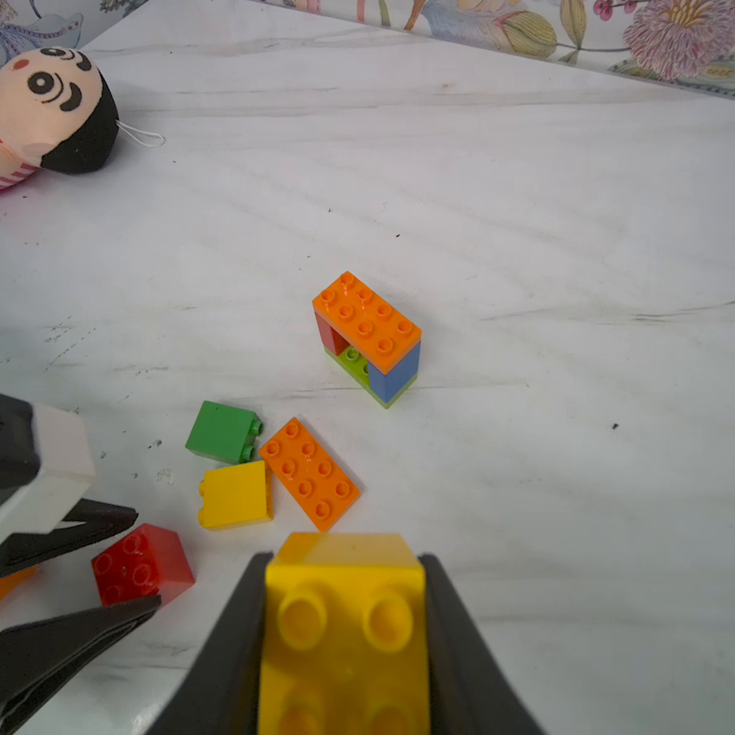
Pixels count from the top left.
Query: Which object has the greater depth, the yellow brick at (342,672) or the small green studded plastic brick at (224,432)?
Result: The small green studded plastic brick.
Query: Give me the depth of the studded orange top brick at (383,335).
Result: Roughly 9 in.
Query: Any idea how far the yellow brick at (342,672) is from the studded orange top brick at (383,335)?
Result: Roughly 7 in.
